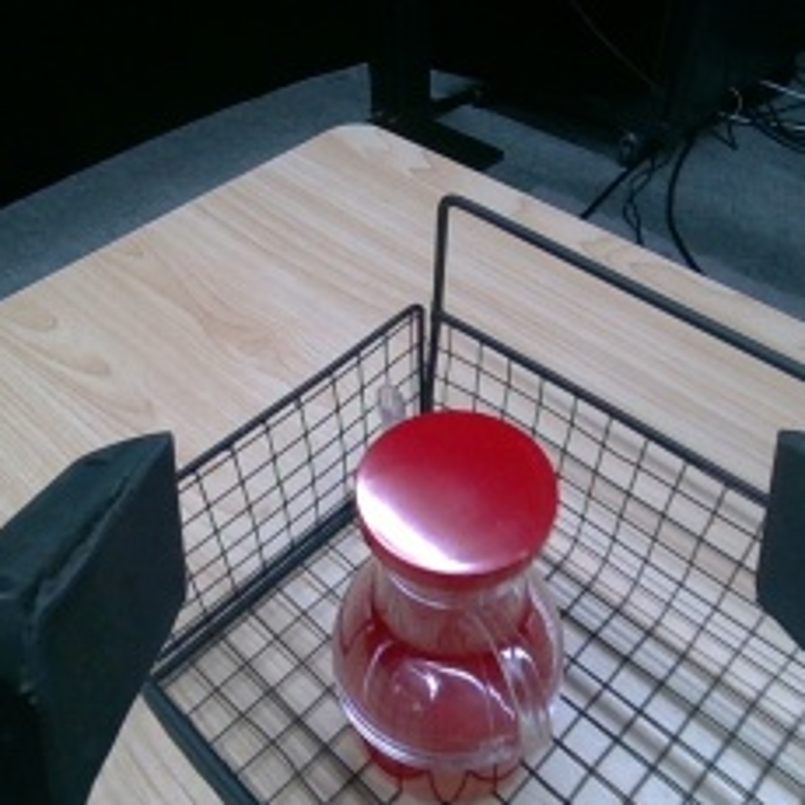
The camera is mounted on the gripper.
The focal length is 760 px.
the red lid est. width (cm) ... 4.1
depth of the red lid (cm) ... 15.9
